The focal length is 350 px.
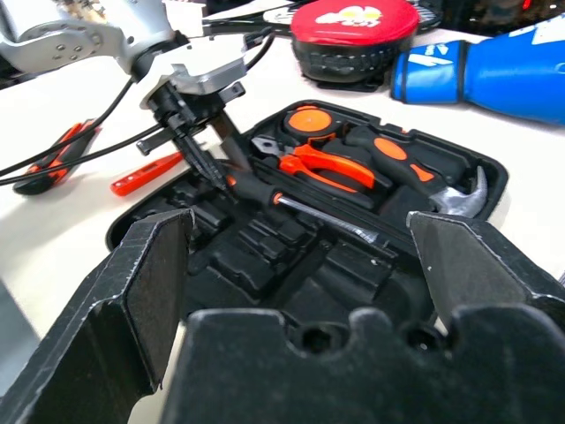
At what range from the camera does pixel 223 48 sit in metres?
0.23

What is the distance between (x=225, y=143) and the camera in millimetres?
315

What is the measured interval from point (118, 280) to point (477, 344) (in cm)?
5.7

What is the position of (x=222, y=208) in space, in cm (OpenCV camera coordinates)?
(-5.1, -0.1, 31.1)

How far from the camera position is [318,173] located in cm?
33.3

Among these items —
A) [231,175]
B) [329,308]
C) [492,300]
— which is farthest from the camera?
[231,175]

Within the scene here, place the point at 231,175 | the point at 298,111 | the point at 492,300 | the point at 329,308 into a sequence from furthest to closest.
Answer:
the point at 298,111, the point at 231,175, the point at 329,308, the point at 492,300

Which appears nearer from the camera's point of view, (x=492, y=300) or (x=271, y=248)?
(x=492, y=300)

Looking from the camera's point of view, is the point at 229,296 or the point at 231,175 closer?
the point at 229,296

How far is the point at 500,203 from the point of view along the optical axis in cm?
30.9

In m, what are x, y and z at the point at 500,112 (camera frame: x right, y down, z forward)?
(0.259, -0.113, 0.406)

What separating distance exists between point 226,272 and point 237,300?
0.03m

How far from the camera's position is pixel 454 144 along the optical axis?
33.2cm

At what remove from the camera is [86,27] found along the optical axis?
24.2 centimetres

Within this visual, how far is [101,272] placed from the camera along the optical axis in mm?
62

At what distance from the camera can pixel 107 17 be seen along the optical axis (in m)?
0.26

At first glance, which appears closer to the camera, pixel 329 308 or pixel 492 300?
pixel 492 300

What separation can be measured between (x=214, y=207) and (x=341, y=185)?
0.11 meters

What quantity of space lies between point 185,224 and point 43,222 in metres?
0.32

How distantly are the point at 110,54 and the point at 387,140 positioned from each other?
25.3 cm

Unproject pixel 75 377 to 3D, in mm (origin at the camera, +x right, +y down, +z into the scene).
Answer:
(-31, 25, 52)

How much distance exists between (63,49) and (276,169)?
7.36 inches

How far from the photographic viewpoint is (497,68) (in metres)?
0.39
